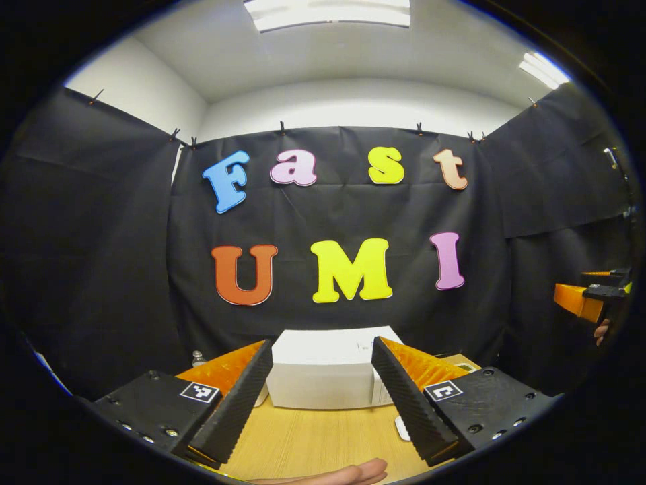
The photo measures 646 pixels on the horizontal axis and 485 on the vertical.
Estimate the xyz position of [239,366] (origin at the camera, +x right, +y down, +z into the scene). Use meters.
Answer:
(-0.049, 0.082, 0.100)

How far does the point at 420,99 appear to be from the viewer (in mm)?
1153

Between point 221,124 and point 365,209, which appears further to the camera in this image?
point 221,124

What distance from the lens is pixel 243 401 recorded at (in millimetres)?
74

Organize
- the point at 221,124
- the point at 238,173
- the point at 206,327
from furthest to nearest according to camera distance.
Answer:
1. the point at 221,124
2. the point at 238,173
3. the point at 206,327

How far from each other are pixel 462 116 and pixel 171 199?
2096 millimetres

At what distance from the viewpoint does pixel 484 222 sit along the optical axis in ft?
3.021

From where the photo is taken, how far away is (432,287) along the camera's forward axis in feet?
2.902

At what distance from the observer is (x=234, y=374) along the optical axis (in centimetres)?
8.9

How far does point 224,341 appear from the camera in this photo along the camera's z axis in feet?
2.803

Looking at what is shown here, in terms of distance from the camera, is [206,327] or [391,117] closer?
[206,327]

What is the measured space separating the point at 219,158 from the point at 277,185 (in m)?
0.430

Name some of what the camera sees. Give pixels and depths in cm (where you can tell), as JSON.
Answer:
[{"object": "black-and-white marker square", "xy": [199, 392]}, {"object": "white microwave", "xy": [317, 377], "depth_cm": 49.2}]

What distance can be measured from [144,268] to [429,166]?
1574 millimetres

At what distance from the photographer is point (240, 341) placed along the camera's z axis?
858mm

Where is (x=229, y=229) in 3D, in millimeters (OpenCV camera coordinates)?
(-456, -74, 975)

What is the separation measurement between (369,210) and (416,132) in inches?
27.93

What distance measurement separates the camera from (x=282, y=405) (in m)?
0.486
